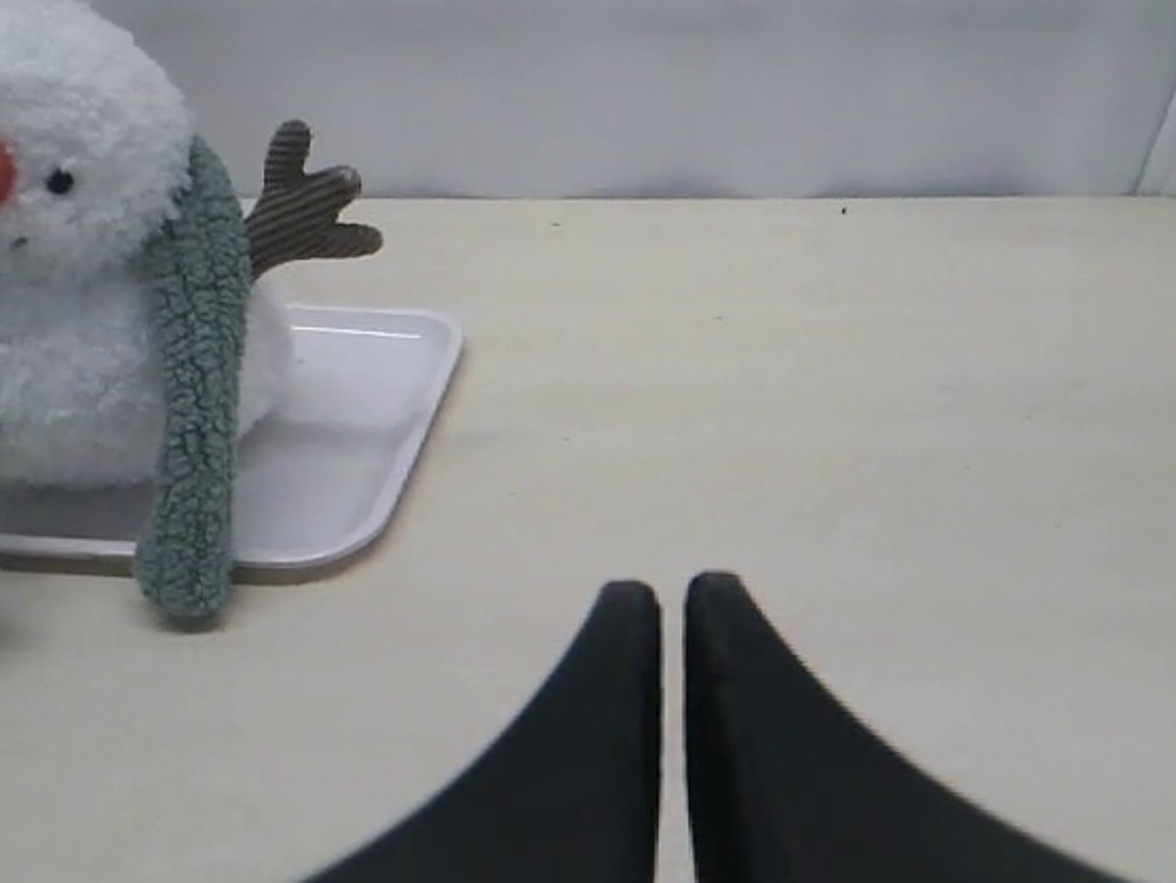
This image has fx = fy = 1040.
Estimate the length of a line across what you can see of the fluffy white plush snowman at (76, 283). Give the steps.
Real size ≈ 17.4 cm
Edge pixels: (76, 1), (76, 486)
Size in pixels = 486 - 1 = 485 px
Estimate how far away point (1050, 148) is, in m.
0.684
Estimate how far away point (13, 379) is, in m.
0.364
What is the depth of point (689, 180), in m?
0.694
